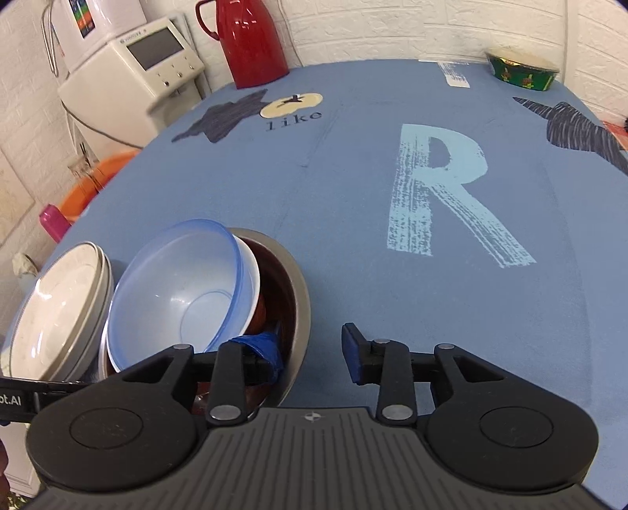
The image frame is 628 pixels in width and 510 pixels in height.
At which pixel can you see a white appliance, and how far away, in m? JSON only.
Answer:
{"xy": [134, 79], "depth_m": 0.512}

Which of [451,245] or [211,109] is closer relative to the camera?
[451,245]

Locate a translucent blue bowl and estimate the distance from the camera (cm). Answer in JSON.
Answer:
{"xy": [177, 290], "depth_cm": 16.4}

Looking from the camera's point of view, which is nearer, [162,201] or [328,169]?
[328,169]

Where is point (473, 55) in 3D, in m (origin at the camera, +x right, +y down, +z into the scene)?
(0.364, -0.453, 0.471)

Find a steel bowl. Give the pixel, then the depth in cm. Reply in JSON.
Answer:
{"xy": [300, 298], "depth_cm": 12.9}

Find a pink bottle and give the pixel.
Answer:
(53, 224)

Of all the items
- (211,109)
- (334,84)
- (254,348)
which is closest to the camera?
(254,348)

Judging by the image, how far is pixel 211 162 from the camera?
14.53 inches

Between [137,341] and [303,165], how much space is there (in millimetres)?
238

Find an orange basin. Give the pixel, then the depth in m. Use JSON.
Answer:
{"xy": [90, 184], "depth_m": 0.648}

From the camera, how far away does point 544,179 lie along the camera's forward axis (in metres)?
0.217

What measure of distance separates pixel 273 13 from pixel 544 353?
80.4 centimetres

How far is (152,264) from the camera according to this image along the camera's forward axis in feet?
0.528

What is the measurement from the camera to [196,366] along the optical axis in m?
0.081

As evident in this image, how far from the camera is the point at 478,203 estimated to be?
217 mm

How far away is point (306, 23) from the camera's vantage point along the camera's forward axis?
0.540 metres

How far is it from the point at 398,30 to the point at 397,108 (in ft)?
1.120

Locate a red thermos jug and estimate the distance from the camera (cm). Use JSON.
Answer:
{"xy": [255, 43], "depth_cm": 52.6}

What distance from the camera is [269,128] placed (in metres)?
0.396

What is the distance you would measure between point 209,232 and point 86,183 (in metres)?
0.789

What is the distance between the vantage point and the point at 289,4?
19.88 inches

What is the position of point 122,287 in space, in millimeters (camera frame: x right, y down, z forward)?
(-116, 20, 150)
